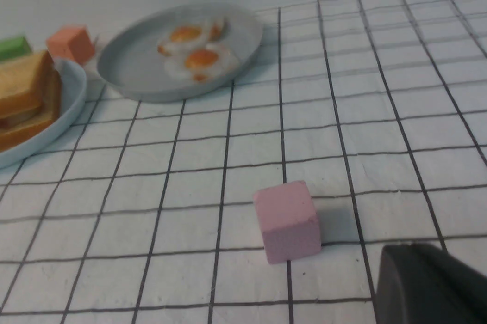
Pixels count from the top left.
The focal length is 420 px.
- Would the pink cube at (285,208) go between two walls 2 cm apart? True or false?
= false
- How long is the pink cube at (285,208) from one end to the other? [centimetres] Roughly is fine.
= 5
